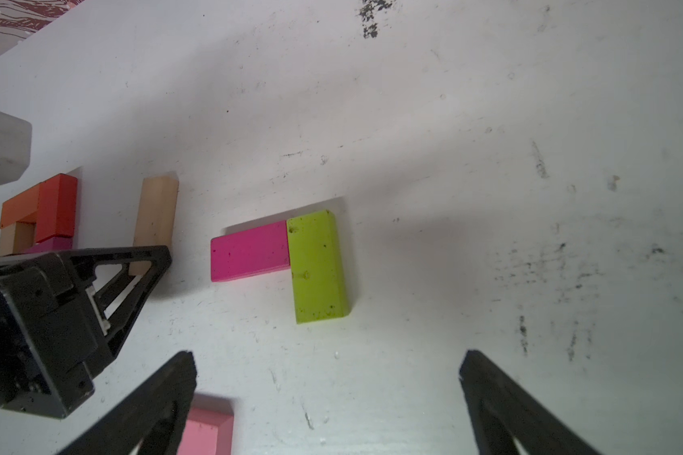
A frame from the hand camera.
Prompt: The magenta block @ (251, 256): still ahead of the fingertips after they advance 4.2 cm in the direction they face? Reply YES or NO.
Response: YES

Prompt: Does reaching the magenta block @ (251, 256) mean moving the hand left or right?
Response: Left

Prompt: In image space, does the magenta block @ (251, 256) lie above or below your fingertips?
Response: Above

